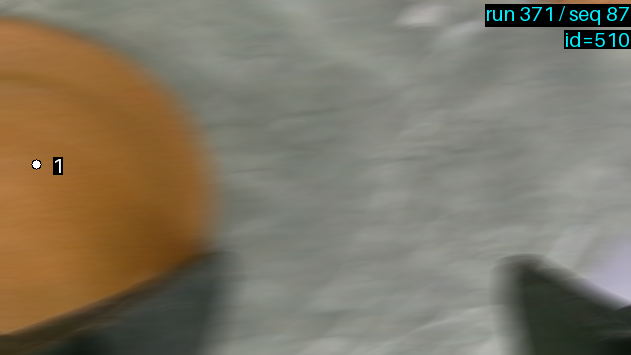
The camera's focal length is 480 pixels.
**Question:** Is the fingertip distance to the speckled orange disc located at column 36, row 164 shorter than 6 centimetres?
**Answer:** No

